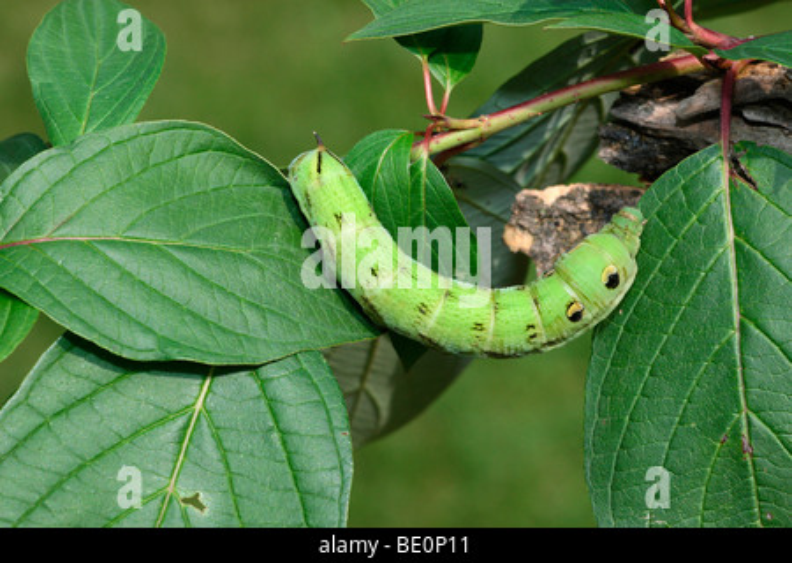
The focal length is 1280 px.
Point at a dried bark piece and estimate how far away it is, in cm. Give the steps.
Position in the image: (562, 219)
Opposite edges: (506, 241), (639, 189)
Size in the image = sqrt((639 - 506)^2 + (241 - 189)^2) = 143 px
Real size ≈ 2.3 cm
Depth = focal length * real size / size in the image = 1280 * 2.3 / 143 = 20.6 cm
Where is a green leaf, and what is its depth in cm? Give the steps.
Position in the image: (558, 127)
Opposite edges: (509, 175), (608, 36)
Size in the image = sqrt((608 - 509)^2 + (175 - 36)^2) = 171 px
Real size ≈ 3.1 cm
Depth = focal length * real size / size in the image = 1280 * 3.1 / 171 = 23.2 cm
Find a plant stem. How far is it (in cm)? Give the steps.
Position in the image: (546, 104)
Opposite edges: (412, 150), (697, 58)
Size in the image = sqrt((697 - 412)^2 + (150 - 58)^2) = 299 px
Real size ≈ 4.5 cm
Depth = focal length * real size / size in the image = 1280 * 4.5 / 299 = 19.3 cm
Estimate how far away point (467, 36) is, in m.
0.203
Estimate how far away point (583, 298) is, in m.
0.184
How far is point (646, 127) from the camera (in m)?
0.203
